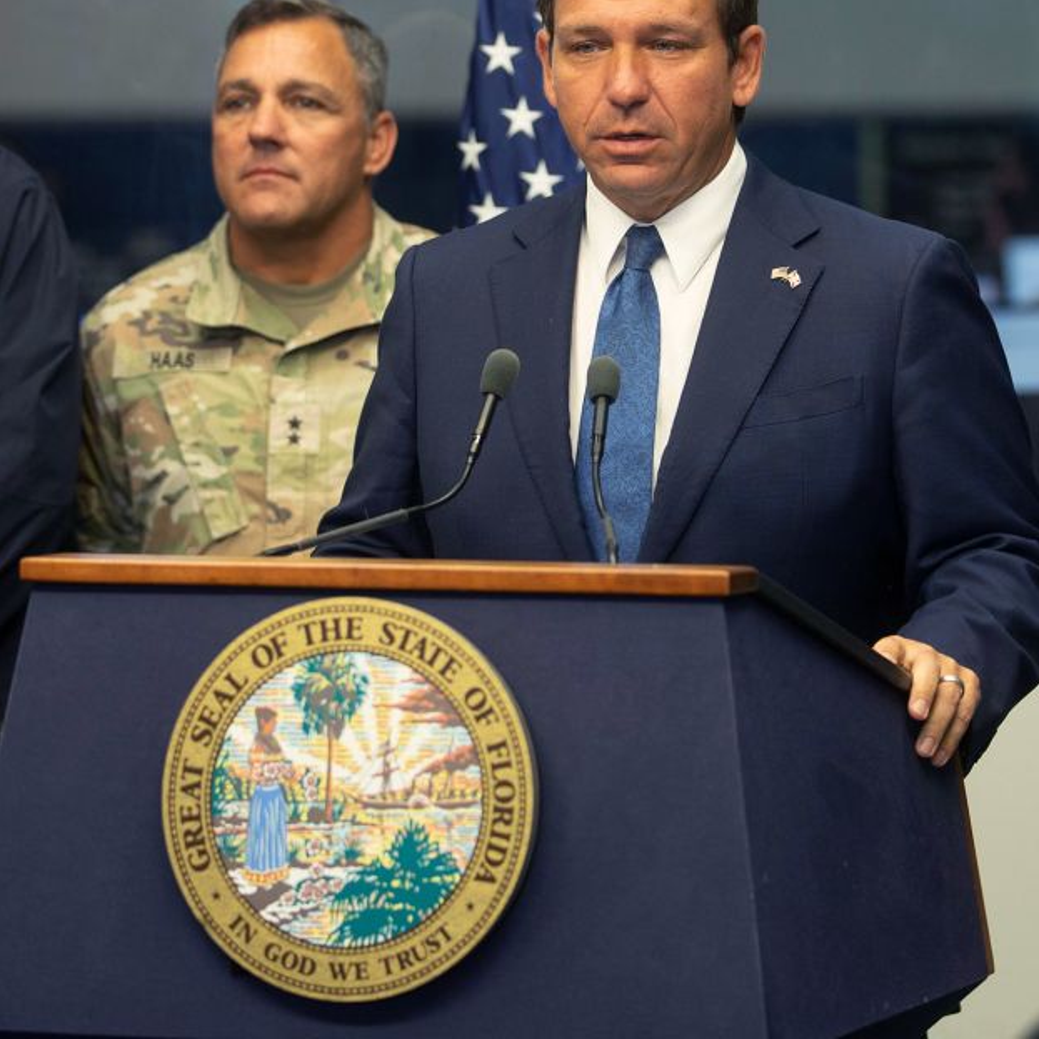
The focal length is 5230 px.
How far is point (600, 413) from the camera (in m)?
4.988
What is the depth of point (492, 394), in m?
5.000
